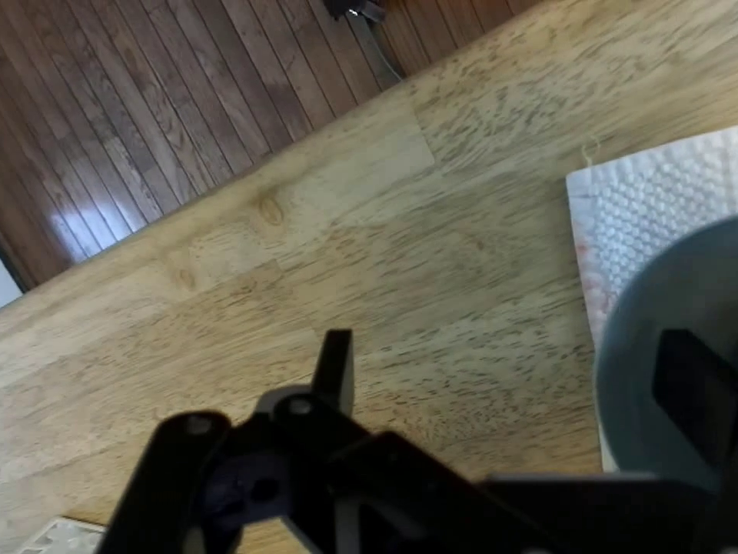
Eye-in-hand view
1. depth from camera for the surface at column 574, row 419
[inches] No need to be exact. Tell me briefly.
Approximately 11 in.
2. Could you tell me how far apart the surface at column 63, row 237 and the surface at column 389, row 307 really are in inches? No need to be exact. Tell me briefly.
That's roughly 65 in.
3. Distance from the surface at column 78, row 422 to the surface at column 4, row 235 in inches? No need to be exact. Tell me briefly.
Looks like 64 in.
4. How far away does the surface at column 389, row 307 sit from the point where this was shot in inches? No need to be exact. Tell me briefly.
I'd say 11 in.
5. What's the camera depth reading for the surface at column 136, row 165 in inches? No need to be exact. Tell me briefly.
Somewhere near 59 in.
6. camera to the surface at column 4, row 235 distance pls
[inches] No need to be exact. Tell me briefly.
Somewhere near 69 in.
7. Depth check: is the surface at column 78, row 422 in front of the surface at column 63, row 237 from the camera's point of view?
yes
8. Could you check if the surface at column 158, row 298 is closer to the camera than 30 in?
yes
